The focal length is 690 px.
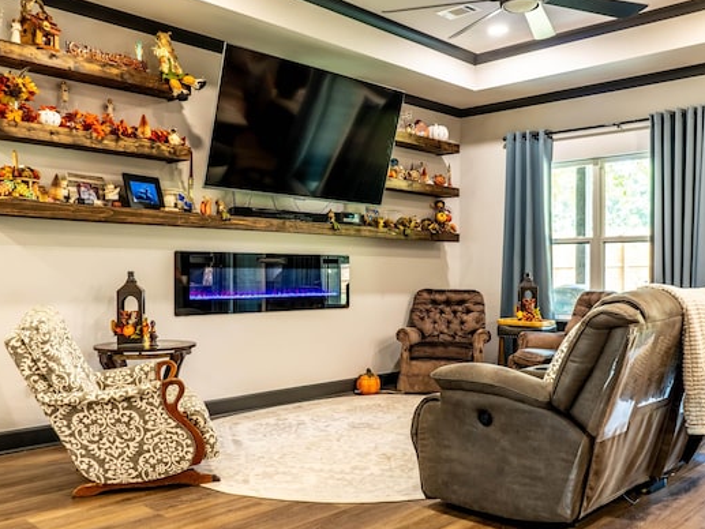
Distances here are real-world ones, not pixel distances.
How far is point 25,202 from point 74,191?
36 centimetres

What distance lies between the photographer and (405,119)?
259 inches

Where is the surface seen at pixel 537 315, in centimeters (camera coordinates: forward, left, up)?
(601, -161, -44)

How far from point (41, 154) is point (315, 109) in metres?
2.09

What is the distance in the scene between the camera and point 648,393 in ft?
9.67

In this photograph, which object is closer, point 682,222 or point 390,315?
point 682,222

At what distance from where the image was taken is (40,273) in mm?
4314

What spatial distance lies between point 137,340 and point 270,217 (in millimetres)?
1528

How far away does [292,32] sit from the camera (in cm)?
503

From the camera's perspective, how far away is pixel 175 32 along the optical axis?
16.3 feet

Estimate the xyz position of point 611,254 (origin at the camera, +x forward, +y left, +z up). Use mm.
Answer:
(6241, -2341, 92)

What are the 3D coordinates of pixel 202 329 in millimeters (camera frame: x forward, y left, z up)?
(5079, 1093, -473)

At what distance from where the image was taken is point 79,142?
423cm

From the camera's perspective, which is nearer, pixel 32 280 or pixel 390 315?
pixel 32 280

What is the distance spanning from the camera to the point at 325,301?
596cm

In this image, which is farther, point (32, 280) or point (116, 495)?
point (32, 280)

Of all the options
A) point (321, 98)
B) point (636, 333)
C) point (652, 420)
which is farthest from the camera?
point (321, 98)

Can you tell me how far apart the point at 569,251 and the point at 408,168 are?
1.74 meters

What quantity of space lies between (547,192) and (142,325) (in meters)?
3.95

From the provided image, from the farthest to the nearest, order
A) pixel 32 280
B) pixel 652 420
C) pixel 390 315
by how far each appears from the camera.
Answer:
1. pixel 390 315
2. pixel 32 280
3. pixel 652 420

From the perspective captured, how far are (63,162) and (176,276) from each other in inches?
41.7

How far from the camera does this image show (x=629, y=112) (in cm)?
610

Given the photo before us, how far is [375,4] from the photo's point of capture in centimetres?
534
